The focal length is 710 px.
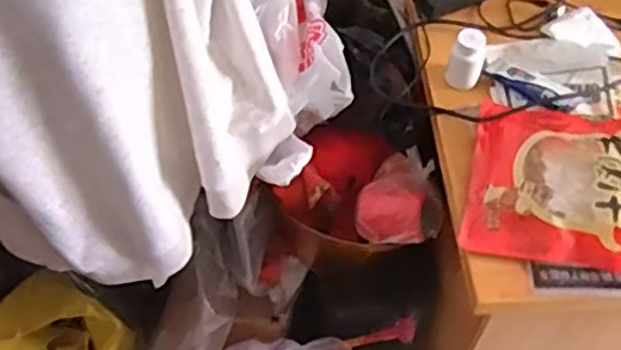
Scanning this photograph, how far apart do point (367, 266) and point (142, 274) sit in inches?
17.74

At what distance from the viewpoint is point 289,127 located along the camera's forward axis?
94.2cm

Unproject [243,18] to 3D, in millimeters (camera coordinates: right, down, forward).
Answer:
(-79, -183, 822)

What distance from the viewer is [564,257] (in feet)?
2.55

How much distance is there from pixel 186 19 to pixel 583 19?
1.951 feet

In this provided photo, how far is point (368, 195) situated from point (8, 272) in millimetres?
679

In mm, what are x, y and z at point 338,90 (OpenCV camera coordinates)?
(37, -114, 948)

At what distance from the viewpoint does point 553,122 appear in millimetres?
877

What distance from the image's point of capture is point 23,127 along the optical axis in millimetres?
652

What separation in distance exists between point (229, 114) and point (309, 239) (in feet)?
1.05

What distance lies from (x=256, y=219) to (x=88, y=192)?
0.40 meters

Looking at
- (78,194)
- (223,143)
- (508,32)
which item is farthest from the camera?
(508,32)

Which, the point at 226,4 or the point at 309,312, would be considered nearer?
the point at 226,4

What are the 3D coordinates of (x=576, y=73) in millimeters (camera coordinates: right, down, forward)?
(348, -133, 936)

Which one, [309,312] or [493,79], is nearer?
[493,79]

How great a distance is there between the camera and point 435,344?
121.9cm

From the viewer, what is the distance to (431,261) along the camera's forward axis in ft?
3.90

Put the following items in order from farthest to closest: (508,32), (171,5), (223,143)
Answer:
(508,32) → (223,143) → (171,5)

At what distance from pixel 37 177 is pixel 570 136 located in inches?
23.39

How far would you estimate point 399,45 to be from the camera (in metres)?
1.03

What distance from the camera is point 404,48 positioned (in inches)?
40.52

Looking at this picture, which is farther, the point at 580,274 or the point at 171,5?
the point at 580,274

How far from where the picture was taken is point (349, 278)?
120.0 cm
